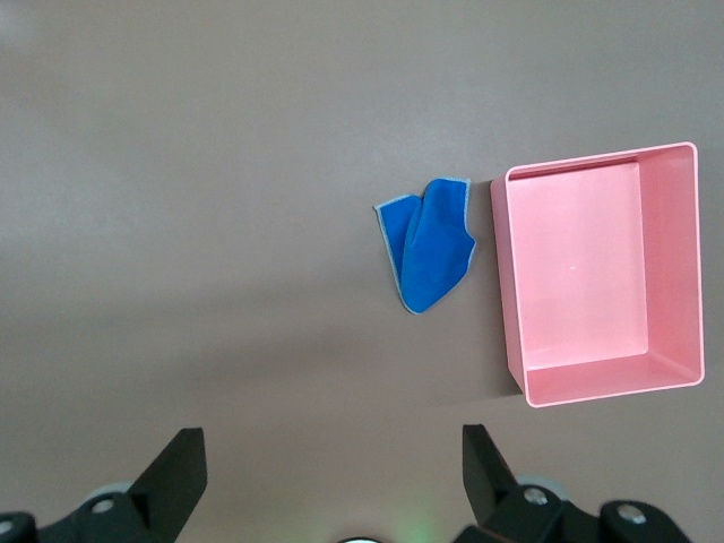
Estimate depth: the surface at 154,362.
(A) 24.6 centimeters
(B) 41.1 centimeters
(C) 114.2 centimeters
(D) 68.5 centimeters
D

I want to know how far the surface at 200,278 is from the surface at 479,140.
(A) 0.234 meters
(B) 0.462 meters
B

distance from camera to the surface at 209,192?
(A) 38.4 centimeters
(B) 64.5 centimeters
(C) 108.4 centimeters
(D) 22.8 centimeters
B

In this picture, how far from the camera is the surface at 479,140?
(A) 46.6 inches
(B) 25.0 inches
B

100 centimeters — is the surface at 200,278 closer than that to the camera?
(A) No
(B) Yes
B

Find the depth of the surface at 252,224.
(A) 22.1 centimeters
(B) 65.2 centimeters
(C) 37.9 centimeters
B

